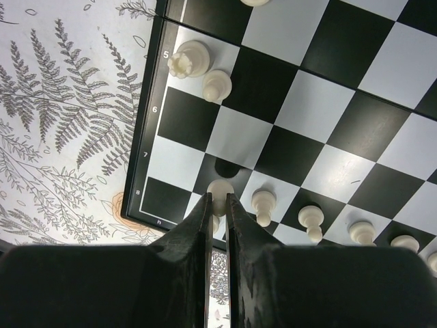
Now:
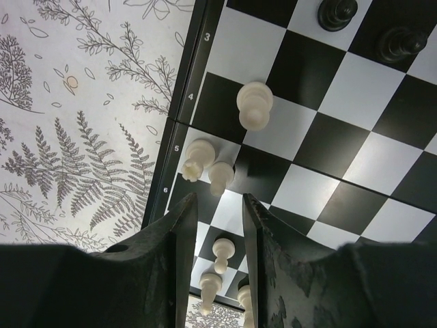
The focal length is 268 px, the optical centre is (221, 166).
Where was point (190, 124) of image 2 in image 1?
[180, 22]
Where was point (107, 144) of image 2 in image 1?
[90, 61]
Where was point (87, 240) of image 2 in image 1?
[74, 181]
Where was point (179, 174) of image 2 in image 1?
[169, 88]
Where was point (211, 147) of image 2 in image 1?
[205, 51]
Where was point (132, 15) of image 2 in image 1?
out of view
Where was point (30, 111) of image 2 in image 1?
[2, 22]
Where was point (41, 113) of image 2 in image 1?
[15, 23]
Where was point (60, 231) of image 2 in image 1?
[46, 170]
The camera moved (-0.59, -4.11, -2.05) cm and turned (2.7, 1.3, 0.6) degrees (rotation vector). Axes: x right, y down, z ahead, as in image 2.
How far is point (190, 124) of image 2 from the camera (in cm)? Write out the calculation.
Same point in image 1: (180, 22)
Lens distortion: small
Without the rotation = (180, 22) rotated by (-2.7, -1.3, -0.6) degrees = (173, 38)
Parallax in y = 38 - 124 = -86 px
Pixels from centre = 38 - 166 = -128 px
Depth = (focal length * move down - pixels from centre * move ahead) / parallax = (268 * (-4.11) - (-128) * (-2.05)) / (-86) = (-1101.48 - 262.4) / (-86) = -1363.88 / (-86) = 15.9 cm
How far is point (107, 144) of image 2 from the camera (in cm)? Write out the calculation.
Same point in image 1: (90, 61)
Lens distortion: small
Without the rotation = (90, 61) rotated by (-2.7, -1.3, -0.6) degrees = (84, 76)
Parallax in y = 76 - 144 = -68 px
Pixels from centre = 76 - 166 = -90 px
Depth = (focal length * move down - pixels from centre * move ahead) / parallax = (268 * (-4.11) - (-90) * (-2.05)) / (-68) = (-1101.48 - 184.5) / (-68) = -1285.98 / (-68) = 18.9 cm
